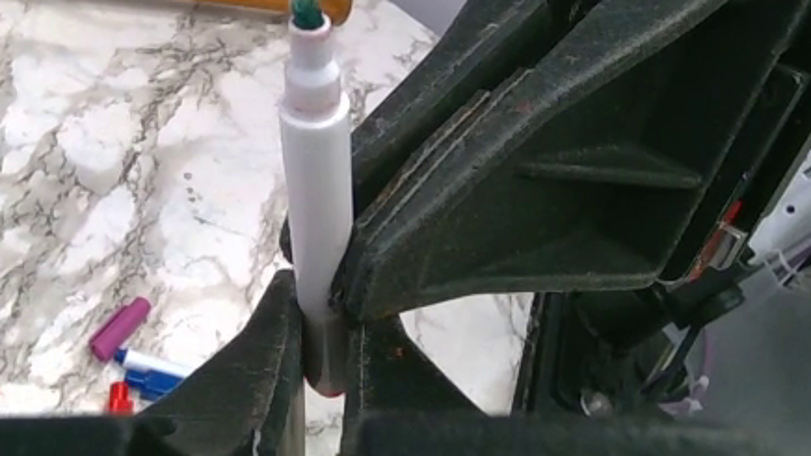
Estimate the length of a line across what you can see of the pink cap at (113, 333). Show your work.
True size ≈ 4.1 cm
Opposite edges: (94, 355), (144, 298)
Apparent size = √((144 − 94)² + (355 − 298)²) = 76 px
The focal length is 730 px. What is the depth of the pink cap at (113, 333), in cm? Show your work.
Distance = focal length × true size / apparent size = 730 × 4.1 / 76 = 39.4 cm
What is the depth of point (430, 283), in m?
0.119
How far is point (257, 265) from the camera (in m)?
0.471
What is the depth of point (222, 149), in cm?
51.8
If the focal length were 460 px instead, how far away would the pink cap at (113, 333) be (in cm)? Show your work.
Distance = focal length × true size / apparent size = 460 × 4.1 / 76 = 24.8 cm
